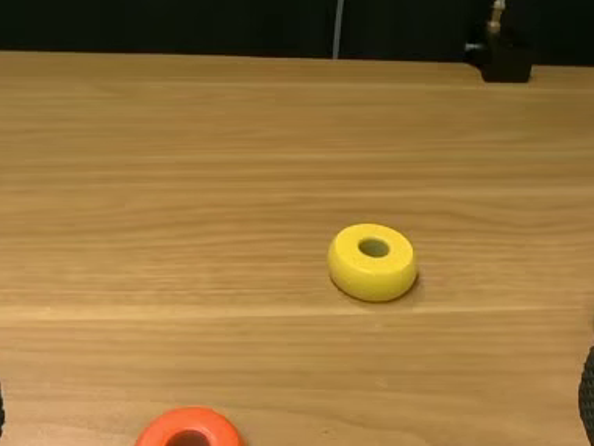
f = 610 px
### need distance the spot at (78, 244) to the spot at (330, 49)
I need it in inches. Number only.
17.8

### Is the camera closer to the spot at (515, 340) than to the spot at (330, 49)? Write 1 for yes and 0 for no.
1

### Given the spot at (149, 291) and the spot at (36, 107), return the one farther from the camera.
spot at (36, 107)

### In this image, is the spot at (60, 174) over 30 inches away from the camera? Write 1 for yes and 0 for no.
0

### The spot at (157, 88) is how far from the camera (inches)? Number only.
20.5

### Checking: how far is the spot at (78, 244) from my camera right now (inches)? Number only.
13.6

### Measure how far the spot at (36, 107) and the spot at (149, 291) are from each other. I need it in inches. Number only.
9.5

